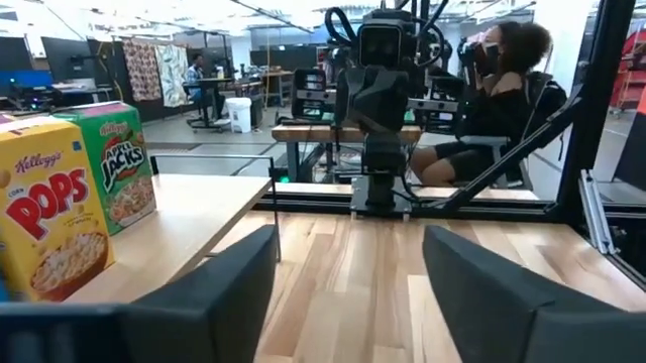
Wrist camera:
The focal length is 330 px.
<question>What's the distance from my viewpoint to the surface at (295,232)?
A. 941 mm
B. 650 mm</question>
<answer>B. 650 mm</answer>
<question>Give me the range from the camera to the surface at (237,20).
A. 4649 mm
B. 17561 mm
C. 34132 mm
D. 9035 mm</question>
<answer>A. 4649 mm</answer>
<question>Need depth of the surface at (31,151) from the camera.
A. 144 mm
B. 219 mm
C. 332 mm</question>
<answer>B. 219 mm</answer>
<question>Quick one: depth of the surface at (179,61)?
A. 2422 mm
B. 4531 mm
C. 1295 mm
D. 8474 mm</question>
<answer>B. 4531 mm</answer>
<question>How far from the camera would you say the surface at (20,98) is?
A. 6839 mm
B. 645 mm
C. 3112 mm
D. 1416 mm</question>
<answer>C. 3112 mm</answer>
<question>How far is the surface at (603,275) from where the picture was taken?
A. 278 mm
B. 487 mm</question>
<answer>B. 487 mm</answer>
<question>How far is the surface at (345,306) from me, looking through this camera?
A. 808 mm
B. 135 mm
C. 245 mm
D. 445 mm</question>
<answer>D. 445 mm</answer>
